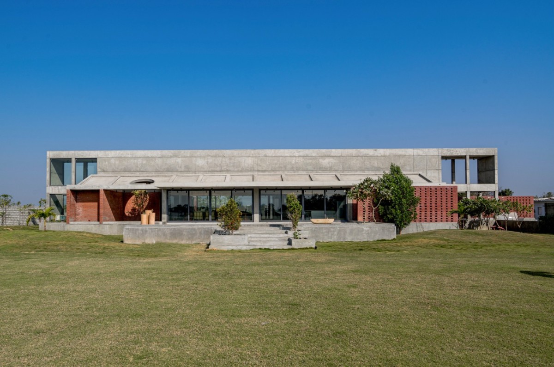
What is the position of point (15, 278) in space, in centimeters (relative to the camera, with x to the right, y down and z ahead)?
(-671, 242, 1025)

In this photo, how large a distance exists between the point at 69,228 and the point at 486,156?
3401 cm

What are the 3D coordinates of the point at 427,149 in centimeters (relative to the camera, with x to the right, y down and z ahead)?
(1251, -279, 3322)

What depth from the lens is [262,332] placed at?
590cm

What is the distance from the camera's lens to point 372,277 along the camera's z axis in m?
10.2

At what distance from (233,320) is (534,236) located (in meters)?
22.3

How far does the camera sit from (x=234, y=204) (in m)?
19.7

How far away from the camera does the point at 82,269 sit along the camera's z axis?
11.8 metres

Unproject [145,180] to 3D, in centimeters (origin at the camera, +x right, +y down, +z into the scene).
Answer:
(-993, -23, 3006)

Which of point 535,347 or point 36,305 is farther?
point 36,305

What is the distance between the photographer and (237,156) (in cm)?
3259

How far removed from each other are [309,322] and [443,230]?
2078 centimetres

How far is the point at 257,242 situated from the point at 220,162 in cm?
1462

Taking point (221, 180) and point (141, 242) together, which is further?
point (221, 180)

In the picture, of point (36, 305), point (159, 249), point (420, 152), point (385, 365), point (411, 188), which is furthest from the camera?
point (420, 152)

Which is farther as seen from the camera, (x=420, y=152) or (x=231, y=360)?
(x=420, y=152)

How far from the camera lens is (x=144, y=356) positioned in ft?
16.6

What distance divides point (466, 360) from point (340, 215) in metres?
23.3

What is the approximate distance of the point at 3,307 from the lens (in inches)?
288

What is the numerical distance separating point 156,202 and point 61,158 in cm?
1062

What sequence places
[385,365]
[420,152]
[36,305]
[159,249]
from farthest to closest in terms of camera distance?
[420,152] → [159,249] → [36,305] → [385,365]

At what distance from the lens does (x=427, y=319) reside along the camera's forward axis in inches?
255

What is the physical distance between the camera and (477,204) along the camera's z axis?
90.0ft
